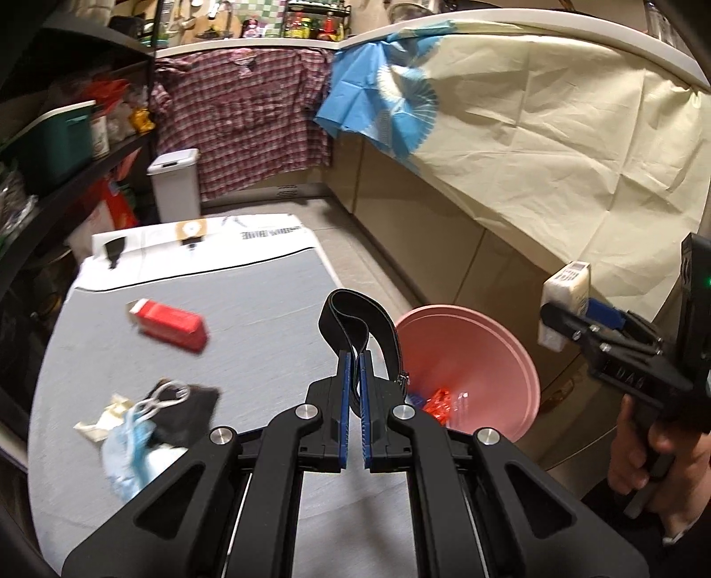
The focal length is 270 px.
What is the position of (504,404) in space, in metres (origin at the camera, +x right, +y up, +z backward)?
(0.245, -0.190, -0.376)

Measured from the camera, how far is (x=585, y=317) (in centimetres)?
13.6

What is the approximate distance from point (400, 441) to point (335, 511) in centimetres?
16.6

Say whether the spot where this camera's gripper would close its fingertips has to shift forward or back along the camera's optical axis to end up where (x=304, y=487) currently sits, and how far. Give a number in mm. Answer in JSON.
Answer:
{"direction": "forward", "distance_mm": 48}

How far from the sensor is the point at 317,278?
373 mm

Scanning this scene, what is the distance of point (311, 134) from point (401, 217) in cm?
65.7

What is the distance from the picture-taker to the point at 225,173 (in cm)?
104.0

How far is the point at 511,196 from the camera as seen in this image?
1.170 ft

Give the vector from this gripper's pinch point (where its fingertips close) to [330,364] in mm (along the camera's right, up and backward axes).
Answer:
(-26, -42, -143)

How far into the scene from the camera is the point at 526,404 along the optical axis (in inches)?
12.38

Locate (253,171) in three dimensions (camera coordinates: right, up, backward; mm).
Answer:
(-463, 537, -1099)

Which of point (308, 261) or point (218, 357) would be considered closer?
point (218, 357)

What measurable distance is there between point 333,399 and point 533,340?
47.1 centimetres

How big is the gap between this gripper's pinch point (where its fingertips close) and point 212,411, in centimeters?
17.9

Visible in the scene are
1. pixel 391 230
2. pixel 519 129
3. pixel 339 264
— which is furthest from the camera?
pixel 339 264

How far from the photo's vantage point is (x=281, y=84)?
88.4 cm

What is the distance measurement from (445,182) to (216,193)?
1.022 metres

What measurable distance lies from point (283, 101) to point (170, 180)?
22.60 inches

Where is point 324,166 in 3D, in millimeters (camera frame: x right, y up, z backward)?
(-150, 586, -1210)

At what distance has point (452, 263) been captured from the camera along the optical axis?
1.984 feet

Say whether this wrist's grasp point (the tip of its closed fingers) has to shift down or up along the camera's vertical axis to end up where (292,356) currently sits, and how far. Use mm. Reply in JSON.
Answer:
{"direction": "down", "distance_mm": 36}

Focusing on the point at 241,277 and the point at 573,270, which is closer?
the point at 573,270

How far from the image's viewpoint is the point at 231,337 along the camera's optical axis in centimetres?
28.6

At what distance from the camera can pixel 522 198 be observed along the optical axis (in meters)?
0.340

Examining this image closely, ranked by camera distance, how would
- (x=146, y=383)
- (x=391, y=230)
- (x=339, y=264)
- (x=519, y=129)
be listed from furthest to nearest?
1. (x=339, y=264)
2. (x=391, y=230)
3. (x=519, y=129)
4. (x=146, y=383)

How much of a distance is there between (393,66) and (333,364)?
76.2 cm

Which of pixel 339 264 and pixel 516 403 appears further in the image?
pixel 339 264
